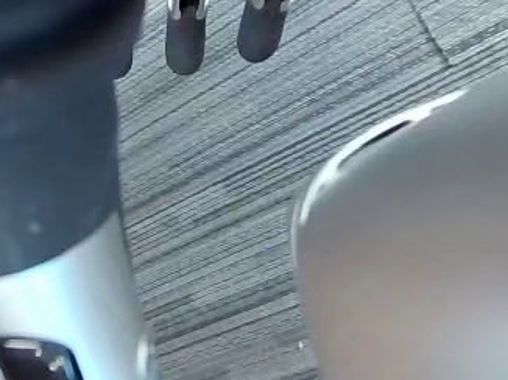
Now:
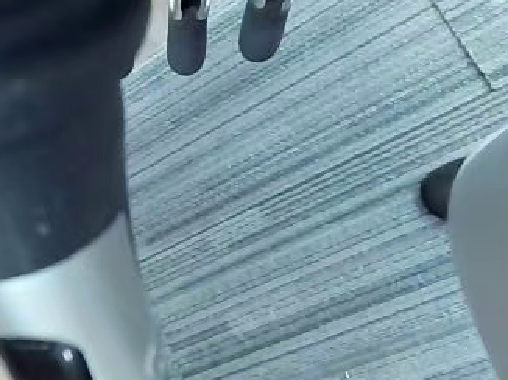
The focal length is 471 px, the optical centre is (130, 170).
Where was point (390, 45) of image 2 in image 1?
[351, 20]
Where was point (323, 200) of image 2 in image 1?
[282, 176]
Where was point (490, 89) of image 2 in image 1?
[447, 65]
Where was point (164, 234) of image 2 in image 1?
[132, 210]
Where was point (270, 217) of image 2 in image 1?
[232, 193]
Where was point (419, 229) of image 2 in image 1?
hidden
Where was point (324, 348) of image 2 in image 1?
[280, 319]
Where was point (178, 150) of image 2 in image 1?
[145, 127]
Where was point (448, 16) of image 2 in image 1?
out of view
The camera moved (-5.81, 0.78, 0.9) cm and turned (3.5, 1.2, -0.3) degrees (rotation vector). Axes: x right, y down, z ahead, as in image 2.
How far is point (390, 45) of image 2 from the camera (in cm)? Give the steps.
Match in image 1: (351, 20)
Lens distortion: small
Corrected for the turn = (351, 20) rotated by (-3.5, -1.2, 0.3) degrees = (336, 53)
Disparity in x = 336 − 390 = -54 px
Pixels from centre = 336 − 130 = 206 px
Depth = (focal length × move right − pixels from centre × move ahead) ÷ disparity = (471 × (-5.81) − 206 × 0.9) ÷ (-54) = (-2736.51 − 185.4) ÷ (-54) = -2921.91 ÷ (-54) = 54.1 cm
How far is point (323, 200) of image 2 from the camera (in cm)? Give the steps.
Match in image 1: (282, 176)
Lens distortion: small
Corrected for the turn = (282, 176) rotated by (-3.5, -1.2, 0.3) degrees = (271, 205)
Disparity in x = 271 − 323 = -52 px
Pixels from centre = 271 − 130 = 141 px
Depth = (focal length × move right − pixels from centre × move ahead) ÷ disparity = (471 × (-5.81) − 141 × 0.9) ÷ (-52) = (-2736.51 − 126.9) ÷ (-52) = -2863.41 ÷ (-52) = 55.1 cm
